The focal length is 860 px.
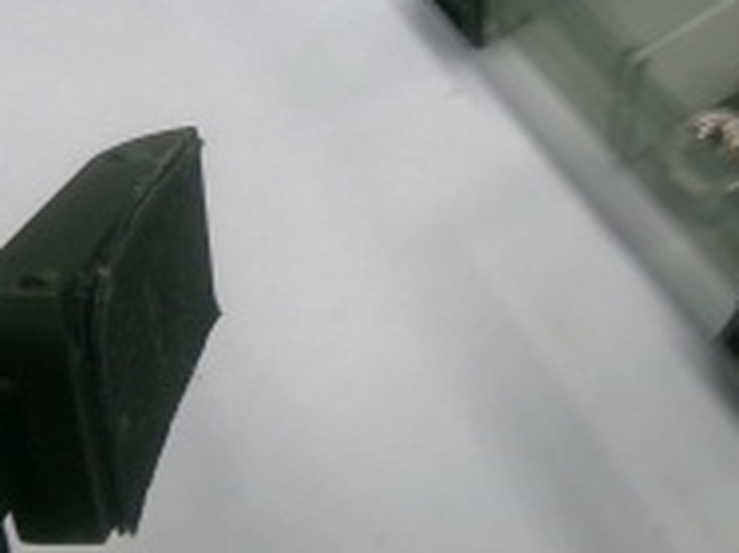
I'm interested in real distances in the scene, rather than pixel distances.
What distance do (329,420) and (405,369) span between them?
1.9cm

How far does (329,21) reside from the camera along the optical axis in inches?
8.94

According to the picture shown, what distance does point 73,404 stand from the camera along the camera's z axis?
74 millimetres

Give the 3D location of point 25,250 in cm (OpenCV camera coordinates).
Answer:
(-3.0, -0.2, 7.7)

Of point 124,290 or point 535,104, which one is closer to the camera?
point 124,290

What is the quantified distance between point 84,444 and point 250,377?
0.12 m

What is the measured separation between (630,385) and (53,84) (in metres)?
0.17

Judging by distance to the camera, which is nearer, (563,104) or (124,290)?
(124,290)

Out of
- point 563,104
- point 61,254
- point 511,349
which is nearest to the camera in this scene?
point 61,254

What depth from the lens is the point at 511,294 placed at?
18.7cm

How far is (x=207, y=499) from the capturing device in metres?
0.18

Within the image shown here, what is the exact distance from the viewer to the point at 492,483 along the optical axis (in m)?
0.17

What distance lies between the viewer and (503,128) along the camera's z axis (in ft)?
0.67

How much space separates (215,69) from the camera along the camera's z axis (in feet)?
0.74

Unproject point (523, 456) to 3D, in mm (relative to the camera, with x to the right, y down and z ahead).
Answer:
(31, 36, 173)

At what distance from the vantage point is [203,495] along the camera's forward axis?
0.599ft

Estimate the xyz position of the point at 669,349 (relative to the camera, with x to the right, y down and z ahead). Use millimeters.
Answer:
(62, 15, 176)

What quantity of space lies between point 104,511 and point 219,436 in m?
0.11

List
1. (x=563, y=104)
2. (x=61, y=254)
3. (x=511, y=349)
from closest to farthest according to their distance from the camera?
1. (x=61, y=254)
2. (x=511, y=349)
3. (x=563, y=104)

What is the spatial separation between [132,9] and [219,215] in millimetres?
75

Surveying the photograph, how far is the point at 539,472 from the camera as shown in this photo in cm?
17.2

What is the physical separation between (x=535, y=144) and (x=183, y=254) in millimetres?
124

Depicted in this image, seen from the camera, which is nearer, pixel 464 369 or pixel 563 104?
pixel 464 369
